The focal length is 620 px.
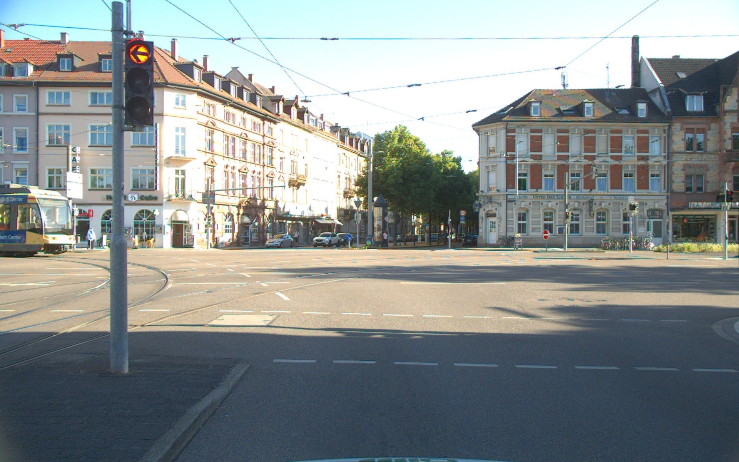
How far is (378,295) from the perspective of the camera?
13.6 metres

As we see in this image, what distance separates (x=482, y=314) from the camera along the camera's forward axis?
36.1 ft

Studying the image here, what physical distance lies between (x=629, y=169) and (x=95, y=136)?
164 feet

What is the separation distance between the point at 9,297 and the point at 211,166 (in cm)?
5021

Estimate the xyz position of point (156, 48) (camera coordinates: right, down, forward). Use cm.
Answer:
(-218, -169, 617)

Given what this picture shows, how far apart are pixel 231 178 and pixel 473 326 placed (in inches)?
2350

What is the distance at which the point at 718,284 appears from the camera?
17266mm

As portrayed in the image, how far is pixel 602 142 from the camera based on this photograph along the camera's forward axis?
191 ft

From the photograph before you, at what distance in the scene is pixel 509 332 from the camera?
9197 mm

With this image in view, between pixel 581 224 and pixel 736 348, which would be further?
pixel 581 224

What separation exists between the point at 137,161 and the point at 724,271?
49.6m

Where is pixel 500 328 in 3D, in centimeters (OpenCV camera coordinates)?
(190, 147, 948)

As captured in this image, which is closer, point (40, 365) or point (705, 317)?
point (40, 365)

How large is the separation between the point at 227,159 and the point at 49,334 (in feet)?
192

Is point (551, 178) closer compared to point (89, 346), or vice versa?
point (89, 346)

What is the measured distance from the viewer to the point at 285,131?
78.8m

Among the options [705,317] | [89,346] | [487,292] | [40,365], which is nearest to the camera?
[40,365]

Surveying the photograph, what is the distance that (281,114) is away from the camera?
256ft

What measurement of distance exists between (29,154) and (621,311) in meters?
58.5

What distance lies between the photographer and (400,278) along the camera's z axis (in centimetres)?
1804

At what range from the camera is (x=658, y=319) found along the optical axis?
10807 millimetres

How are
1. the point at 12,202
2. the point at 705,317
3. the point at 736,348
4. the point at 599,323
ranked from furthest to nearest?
1. the point at 12,202
2. the point at 705,317
3. the point at 599,323
4. the point at 736,348

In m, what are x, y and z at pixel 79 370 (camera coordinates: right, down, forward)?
(-2.96, 1.36, 6.21)
